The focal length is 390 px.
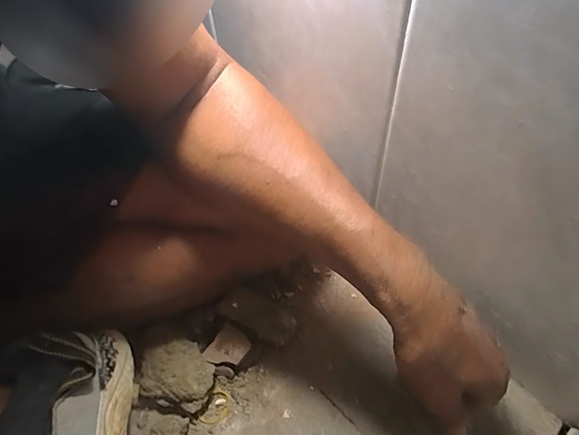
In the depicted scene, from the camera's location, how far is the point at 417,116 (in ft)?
0.941

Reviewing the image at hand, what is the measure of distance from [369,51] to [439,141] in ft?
0.277

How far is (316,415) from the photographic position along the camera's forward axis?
1.221 feet

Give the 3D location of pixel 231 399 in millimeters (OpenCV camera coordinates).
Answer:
(-56, 178, 383)

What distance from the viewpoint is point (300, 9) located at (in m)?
0.320

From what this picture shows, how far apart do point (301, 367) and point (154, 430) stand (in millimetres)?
147

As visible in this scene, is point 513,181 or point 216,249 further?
point 216,249

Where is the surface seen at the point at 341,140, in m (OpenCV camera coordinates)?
(0.050, -0.074, 0.372)

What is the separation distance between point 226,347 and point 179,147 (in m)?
0.207

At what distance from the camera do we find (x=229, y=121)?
0.947 feet

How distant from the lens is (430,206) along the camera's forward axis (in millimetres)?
331

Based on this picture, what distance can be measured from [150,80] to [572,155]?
28.2cm

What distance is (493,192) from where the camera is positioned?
0.889ft

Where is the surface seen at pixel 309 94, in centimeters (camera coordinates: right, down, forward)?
(1.9, -11.8, 37.1)

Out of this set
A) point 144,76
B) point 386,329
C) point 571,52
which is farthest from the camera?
point 386,329

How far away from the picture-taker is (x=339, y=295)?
1.442 feet

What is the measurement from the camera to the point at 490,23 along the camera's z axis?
206 millimetres

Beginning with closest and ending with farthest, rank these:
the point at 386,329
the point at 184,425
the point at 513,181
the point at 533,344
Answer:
the point at 513,181
the point at 533,344
the point at 184,425
the point at 386,329

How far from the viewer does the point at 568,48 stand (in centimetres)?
18.6

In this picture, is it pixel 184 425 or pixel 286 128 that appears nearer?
pixel 286 128

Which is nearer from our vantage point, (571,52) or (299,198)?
(571,52)

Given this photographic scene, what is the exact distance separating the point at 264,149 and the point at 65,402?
24.9 centimetres

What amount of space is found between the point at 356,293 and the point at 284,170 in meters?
0.210
